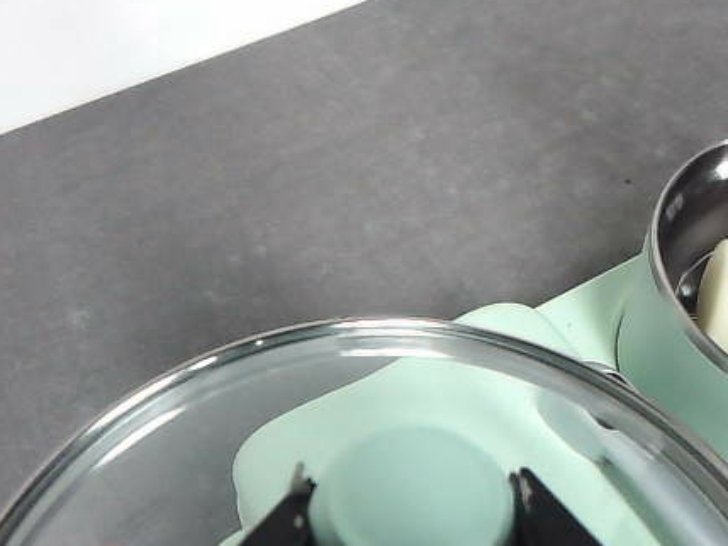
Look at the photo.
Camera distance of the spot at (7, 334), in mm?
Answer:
493 mm.
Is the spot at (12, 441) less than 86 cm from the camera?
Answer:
Yes.
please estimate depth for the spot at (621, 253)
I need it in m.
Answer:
0.492 m.
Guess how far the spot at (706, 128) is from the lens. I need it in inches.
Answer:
21.9 in.
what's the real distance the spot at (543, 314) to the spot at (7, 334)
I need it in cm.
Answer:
32.7 cm.
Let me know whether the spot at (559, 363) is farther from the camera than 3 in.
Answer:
Yes.
